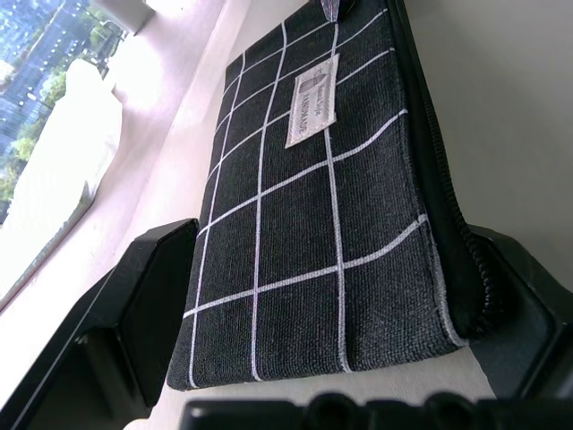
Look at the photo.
(1) What distance is the spot at (285, 278) from the camera at in m? Return JSON.
Solution: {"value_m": 0.120}
(2) What distance is the spot at (295, 55) from the camera at in m? Return JSON.
Solution: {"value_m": 0.189}
(3) What distance is the spot at (221, 161) from the camera at in m? Return JSON.
Solution: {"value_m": 0.173}
(4) What distance is the spot at (427, 176) from the camera at in m? Return JSON.
Solution: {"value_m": 0.100}
(5) What distance is the spot at (307, 364) from the camera at in m? Return JSON.
Solution: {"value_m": 0.101}
